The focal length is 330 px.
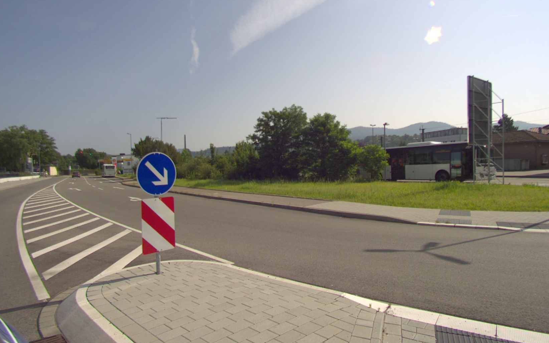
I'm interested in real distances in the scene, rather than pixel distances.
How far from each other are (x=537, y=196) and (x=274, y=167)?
20.0m

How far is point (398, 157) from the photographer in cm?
2782

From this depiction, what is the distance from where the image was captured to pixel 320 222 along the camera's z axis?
33.0 ft

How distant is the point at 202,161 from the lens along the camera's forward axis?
43135 millimetres

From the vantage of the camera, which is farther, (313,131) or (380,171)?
(313,131)

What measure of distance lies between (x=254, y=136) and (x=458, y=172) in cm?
1773

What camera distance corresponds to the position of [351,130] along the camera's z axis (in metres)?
29.5

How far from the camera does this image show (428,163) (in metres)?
25.6

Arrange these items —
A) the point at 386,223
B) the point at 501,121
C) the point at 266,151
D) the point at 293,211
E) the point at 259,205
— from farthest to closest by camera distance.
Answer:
the point at 266,151 > the point at 501,121 > the point at 259,205 > the point at 293,211 > the point at 386,223

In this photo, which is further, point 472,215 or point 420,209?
point 420,209

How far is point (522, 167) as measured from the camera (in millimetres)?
38643

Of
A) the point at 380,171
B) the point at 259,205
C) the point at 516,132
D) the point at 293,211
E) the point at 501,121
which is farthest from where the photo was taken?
the point at 516,132

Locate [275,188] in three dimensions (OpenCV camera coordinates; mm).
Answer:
(50, 1036, 20772)

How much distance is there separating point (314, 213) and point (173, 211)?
5.63m

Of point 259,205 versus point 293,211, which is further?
point 259,205

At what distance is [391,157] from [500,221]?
781 inches

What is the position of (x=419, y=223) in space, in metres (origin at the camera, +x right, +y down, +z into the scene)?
(4.12, 1.44, 9.44)

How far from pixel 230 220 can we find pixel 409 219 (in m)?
5.58

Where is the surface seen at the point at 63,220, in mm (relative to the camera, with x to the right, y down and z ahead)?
(-7256, 1624, 11480)

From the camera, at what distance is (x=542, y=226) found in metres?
8.35

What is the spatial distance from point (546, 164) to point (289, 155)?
33.9 meters

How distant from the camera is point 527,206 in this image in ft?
36.1

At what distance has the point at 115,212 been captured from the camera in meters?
13.3
